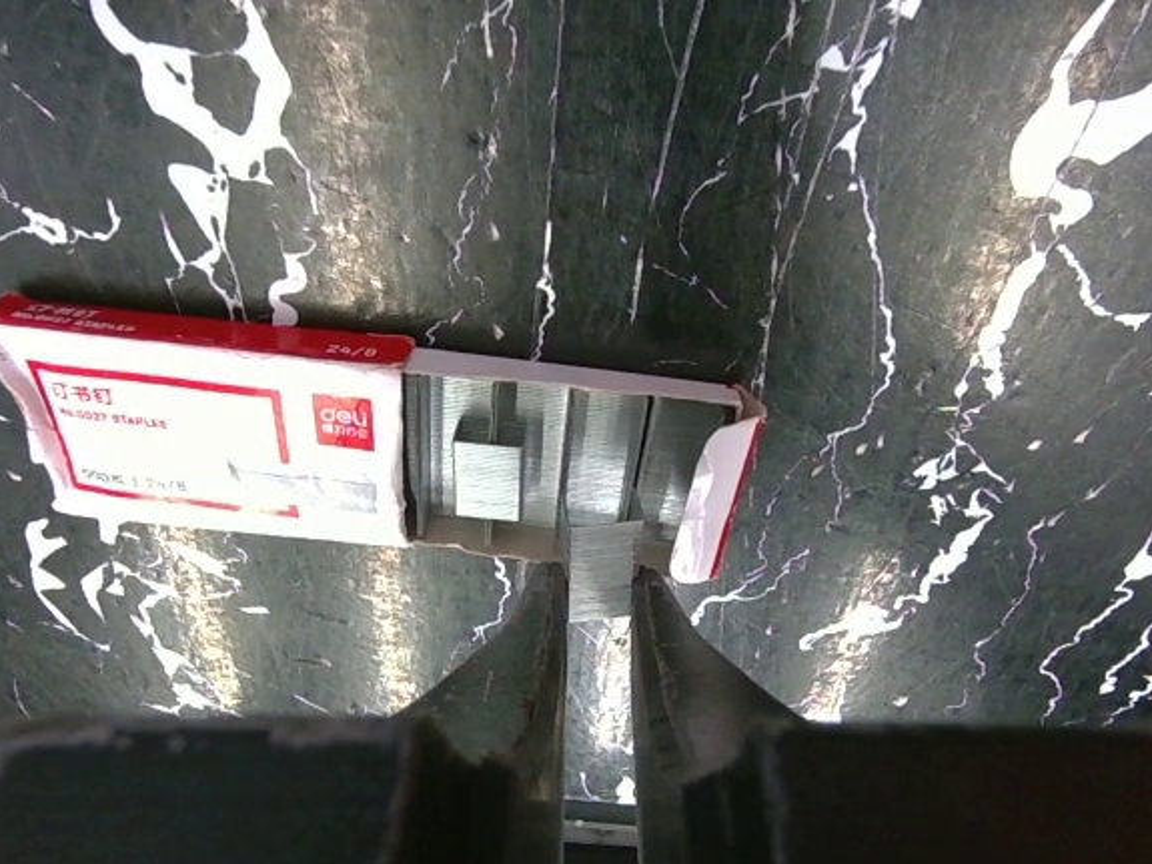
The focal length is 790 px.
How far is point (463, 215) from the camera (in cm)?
12.2
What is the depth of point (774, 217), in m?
0.12
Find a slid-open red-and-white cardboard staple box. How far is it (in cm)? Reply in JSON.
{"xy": [191, 421], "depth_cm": 13.3}
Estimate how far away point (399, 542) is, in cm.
14.7
